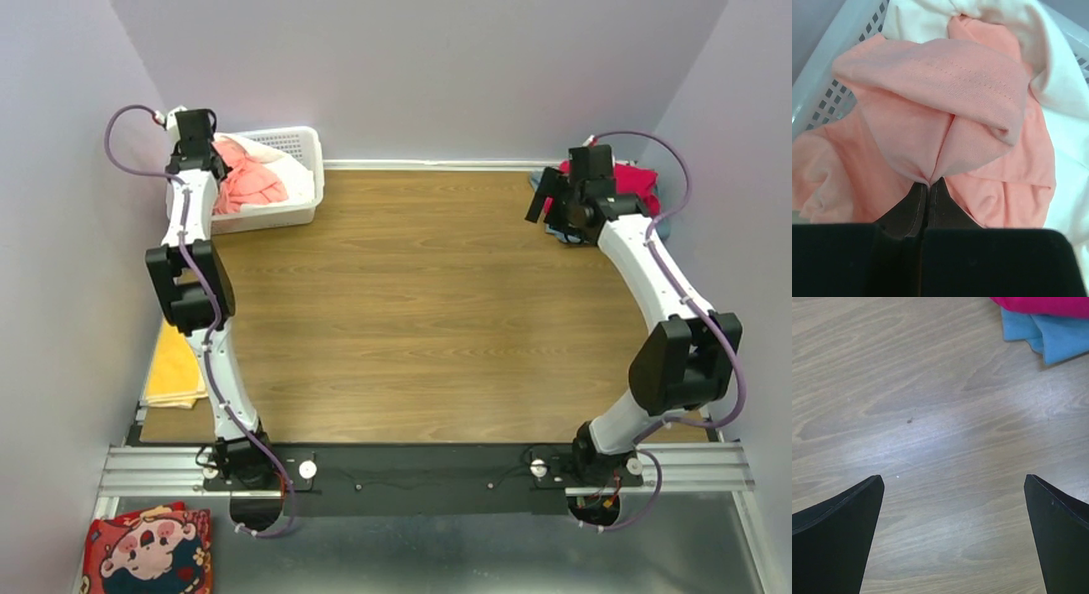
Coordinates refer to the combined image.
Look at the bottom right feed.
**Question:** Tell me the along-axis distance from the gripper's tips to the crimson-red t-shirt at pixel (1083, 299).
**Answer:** about 155 millimeters

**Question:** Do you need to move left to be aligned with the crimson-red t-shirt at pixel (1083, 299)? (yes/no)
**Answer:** no

